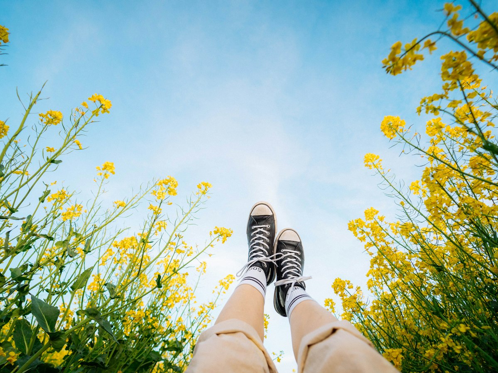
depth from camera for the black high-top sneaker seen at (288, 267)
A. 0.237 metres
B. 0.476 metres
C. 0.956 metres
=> C
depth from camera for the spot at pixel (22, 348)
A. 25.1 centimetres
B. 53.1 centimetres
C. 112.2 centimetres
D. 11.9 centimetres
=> B
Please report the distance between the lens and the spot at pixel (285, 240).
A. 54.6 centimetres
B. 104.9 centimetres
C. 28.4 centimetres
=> B
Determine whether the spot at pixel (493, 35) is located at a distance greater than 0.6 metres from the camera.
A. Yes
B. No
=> B
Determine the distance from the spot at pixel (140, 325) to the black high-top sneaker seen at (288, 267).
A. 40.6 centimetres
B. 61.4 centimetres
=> A
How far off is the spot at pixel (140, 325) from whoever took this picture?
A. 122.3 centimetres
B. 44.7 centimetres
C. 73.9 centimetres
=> C
